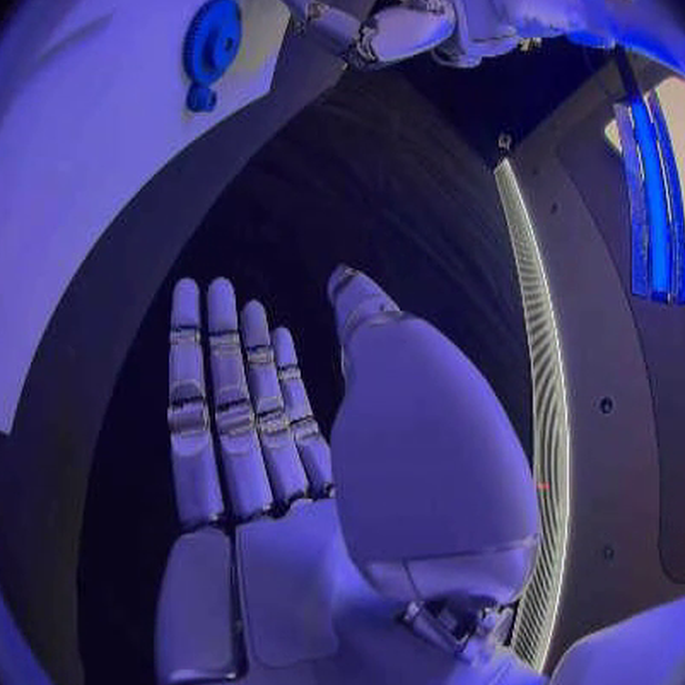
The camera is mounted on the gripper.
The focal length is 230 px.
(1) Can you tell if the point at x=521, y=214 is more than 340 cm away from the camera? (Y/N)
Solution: N
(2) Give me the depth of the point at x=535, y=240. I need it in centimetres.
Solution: 150.7
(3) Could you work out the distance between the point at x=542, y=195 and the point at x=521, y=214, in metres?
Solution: 0.257
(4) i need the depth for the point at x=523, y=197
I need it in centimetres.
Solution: 162.8
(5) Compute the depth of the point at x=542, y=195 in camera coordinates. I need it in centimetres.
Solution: 141.8
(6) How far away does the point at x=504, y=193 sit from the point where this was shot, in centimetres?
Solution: 185.4
